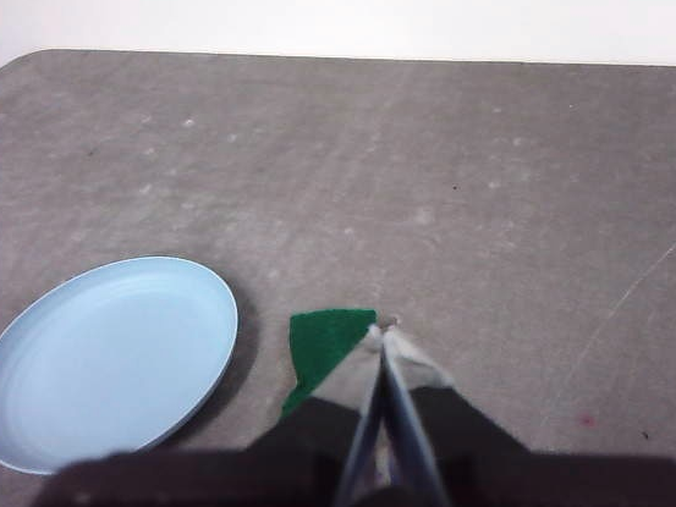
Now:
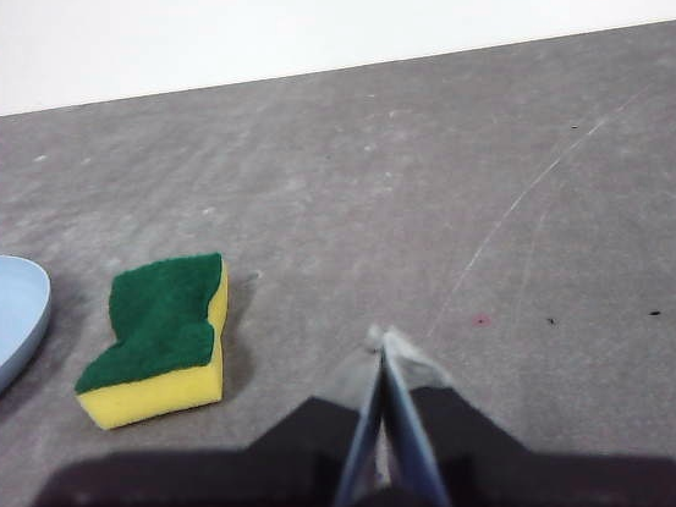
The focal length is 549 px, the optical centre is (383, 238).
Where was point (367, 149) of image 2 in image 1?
[492, 186]
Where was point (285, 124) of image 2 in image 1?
[413, 131]
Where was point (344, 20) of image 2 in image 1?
[479, 16]
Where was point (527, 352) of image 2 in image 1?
hidden
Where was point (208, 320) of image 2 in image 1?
hidden
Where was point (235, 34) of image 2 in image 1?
[370, 13]
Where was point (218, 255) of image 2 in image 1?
[374, 312]
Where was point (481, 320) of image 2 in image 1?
[587, 420]
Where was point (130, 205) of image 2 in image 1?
[279, 207]
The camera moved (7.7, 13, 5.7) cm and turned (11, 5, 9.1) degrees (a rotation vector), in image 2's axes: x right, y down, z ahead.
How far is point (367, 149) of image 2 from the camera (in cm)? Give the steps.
Same point in image 1: (492, 186)
Lens distortion: small
Corrected for the turn = (492, 186) rotated by (-11, -5, -9.1) degrees = (442, 279)
Parallax in y = 279 - 149 = 130 px
Pixels from centre = 279 - 238 = 41 px
Depth = (focal length * move down - pixels from centre * move ahead) / parallax = (549 * 13 - 41 * 5.7) / 130 = (7137 - 233.7) / 130 = 6903.3 / 130 = 53.1 cm
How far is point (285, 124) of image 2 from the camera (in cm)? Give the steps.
Same point in image 1: (413, 131)
Lens distortion: small
Corrected for the turn = (413, 131) rotated by (-11, -5, -9.1) degrees = (356, 238)
Parallax in y = 238 - 124 = 114 px
Pixels from centre = 238 - 238 = 0 px
Depth = (focal length * move down - pixels from centre * move ahead) / parallax = (549 * 13 - 0 * 5.7) / 114 = (7137 - 0) / 114 = 7137 / 114 = 62.6 cm
